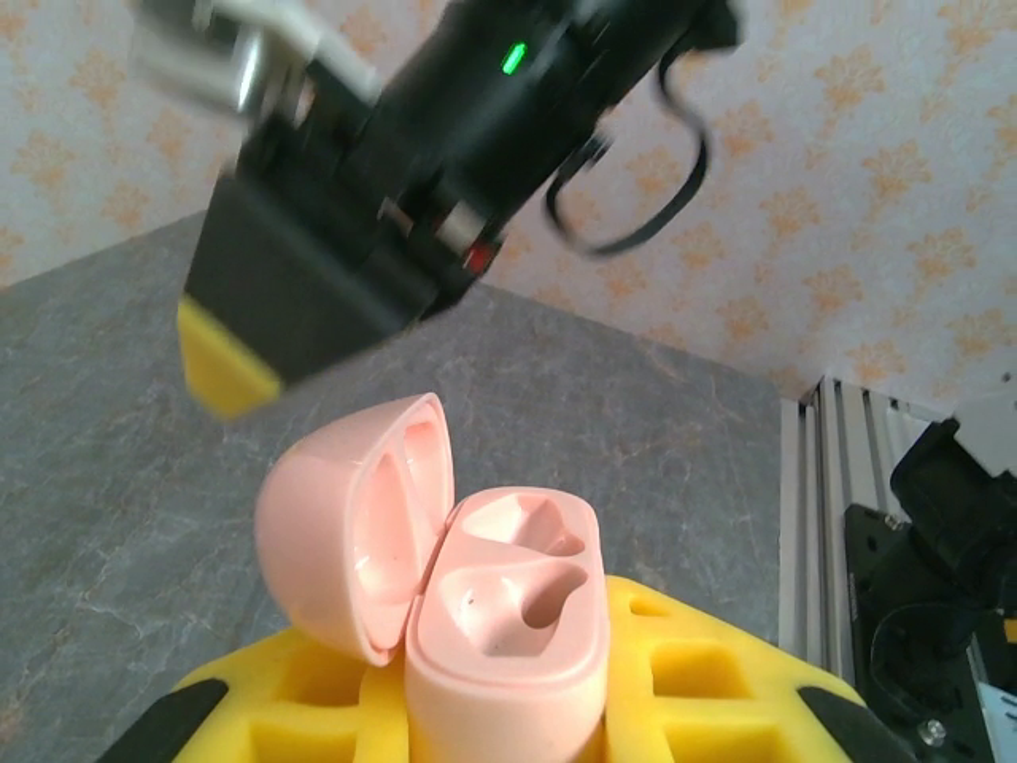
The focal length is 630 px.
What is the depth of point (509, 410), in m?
0.547
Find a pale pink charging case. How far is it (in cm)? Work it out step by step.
Location: (488, 587)
Edges: (321, 429), (593, 736)
Size in the image = sqrt((593 - 321)**2 + (736 - 429)**2) = 410 px
Actual size ~ 4.3 cm
Distance from the camera = focal length * actual size / size in the image = 630 * 4.3 / 410 = 6.6 cm
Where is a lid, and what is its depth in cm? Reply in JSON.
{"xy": [358, 499], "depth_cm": 6.2}
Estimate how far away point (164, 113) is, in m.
0.666
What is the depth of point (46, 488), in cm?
39.9
